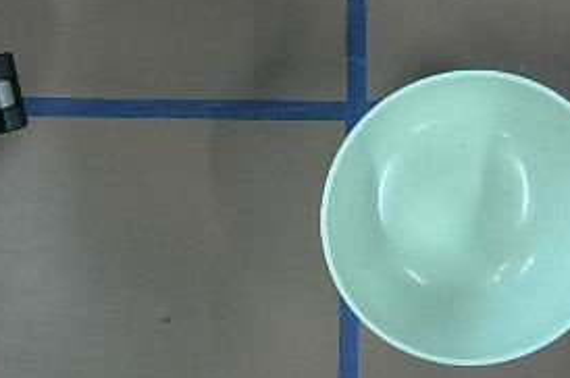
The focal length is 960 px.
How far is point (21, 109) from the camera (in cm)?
34.0
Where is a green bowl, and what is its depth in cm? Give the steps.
Location: (471, 208)
Opposite edges: (472, 71), (472, 364)
Size in pixels = 364 - 71 = 293 px
True size ≈ 13.2 cm
Depth = focal length * true size / size in pixels = 960 * 13.2 / 293 = 43.2 cm
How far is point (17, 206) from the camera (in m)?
0.487
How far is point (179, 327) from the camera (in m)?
0.492
